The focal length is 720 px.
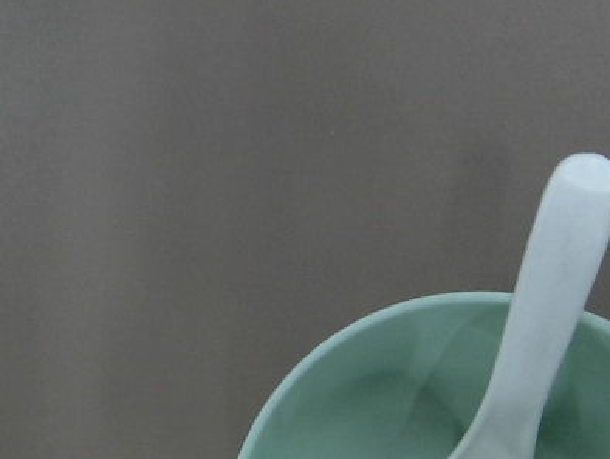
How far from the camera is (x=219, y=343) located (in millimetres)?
264

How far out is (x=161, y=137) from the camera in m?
0.293

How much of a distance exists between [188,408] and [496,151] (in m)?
0.144

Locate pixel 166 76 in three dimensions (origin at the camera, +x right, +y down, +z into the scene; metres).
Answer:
(-0.057, -0.063, 0.299)

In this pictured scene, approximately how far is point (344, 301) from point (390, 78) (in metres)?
0.084

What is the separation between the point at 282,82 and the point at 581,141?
0.112 meters

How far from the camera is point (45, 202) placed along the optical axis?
303 mm

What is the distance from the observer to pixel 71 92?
313 millimetres

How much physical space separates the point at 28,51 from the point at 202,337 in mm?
160

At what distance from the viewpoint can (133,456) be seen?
0.865ft

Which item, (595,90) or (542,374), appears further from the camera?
(595,90)

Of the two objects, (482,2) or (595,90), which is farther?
(482,2)

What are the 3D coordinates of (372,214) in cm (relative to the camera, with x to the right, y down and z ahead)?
(2.4, -0.5, 25.7)

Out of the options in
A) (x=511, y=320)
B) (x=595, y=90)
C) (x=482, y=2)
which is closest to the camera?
(x=511, y=320)

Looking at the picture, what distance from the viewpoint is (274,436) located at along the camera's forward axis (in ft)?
0.662

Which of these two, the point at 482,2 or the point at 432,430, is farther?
the point at 482,2

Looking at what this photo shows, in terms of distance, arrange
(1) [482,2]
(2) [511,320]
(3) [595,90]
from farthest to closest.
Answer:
(1) [482,2]
(3) [595,90]
(2) [511,320]

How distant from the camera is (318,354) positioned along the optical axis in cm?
20.0

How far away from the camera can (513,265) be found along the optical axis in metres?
0.238

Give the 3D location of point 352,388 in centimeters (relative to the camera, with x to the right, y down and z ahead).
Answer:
(1.4, 4.7, 20.9)

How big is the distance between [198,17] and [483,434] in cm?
19.9

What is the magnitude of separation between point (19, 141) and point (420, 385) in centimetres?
20.8

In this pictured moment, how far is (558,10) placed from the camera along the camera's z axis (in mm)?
254
